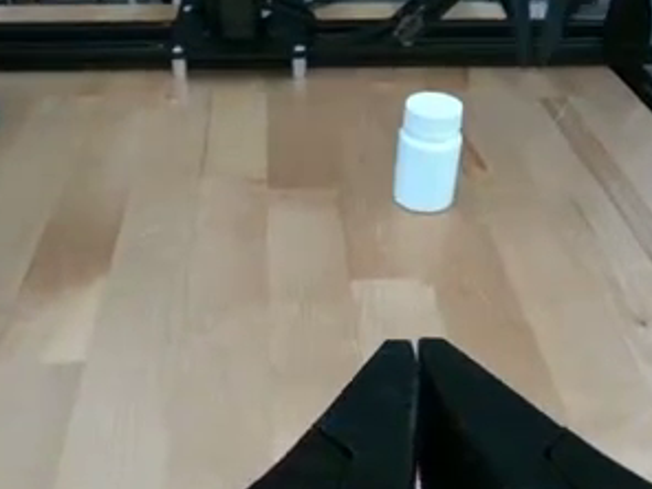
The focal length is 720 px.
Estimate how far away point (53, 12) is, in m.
0.713
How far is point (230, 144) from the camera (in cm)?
53.2
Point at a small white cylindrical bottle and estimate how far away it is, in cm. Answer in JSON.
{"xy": [432, 131], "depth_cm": 43.4}
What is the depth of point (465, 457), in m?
0.075
